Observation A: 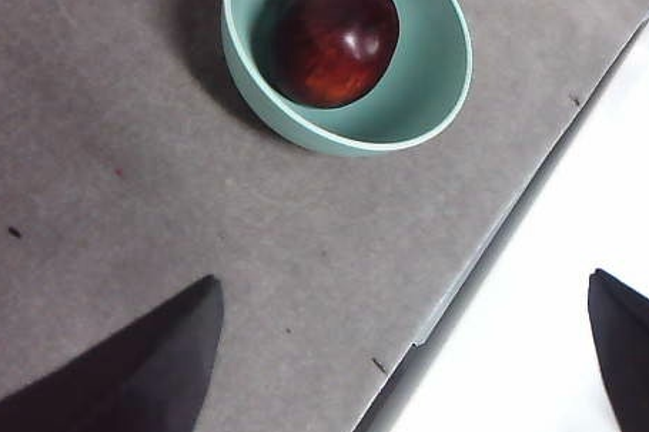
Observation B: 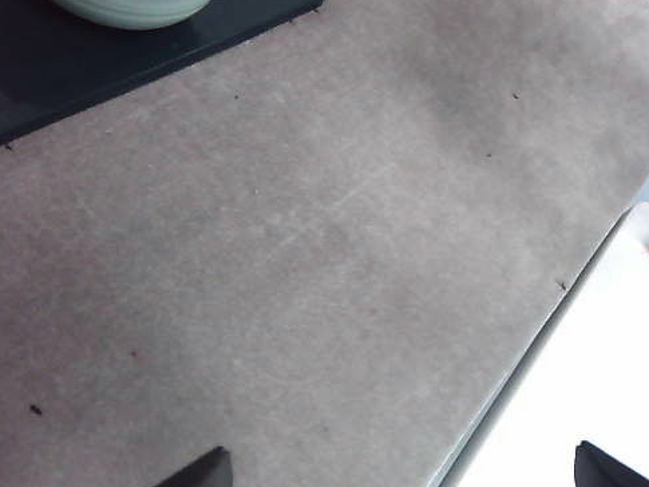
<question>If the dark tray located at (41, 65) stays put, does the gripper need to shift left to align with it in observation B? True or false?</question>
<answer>True.</answer>
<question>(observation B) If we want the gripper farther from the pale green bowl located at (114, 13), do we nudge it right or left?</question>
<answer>Right.</answer>
